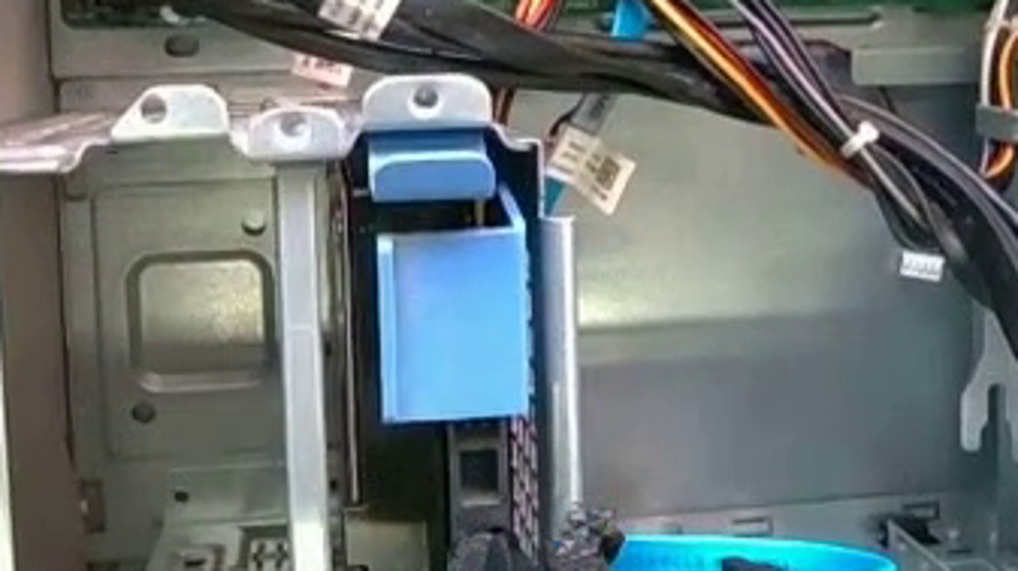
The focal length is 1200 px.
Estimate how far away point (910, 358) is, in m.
0.344
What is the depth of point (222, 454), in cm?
31.7
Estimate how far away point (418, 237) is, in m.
0.164
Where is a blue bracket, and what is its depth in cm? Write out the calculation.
Location: (451, 288)
Edge pixels: (445, 130), (460, 417)
Span in pixels = sqrt((460 - 445)^2 + (417 - 130)^2) = 287 px
True span ≈ 4.0 cm
Distance from the camera = focal length * true span / span in pixels = 1200 * 4.0 / 287 = 16.7 cm
